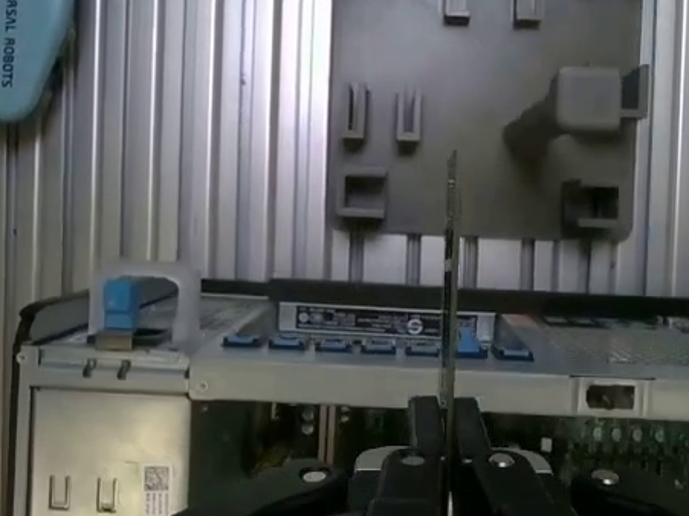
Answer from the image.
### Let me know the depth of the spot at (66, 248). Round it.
Approximately 43 cm.

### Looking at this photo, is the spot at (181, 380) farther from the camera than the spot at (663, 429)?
no

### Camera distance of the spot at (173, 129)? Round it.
The depth is 42 cm.

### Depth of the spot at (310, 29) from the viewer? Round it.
Depth: 41 cm.

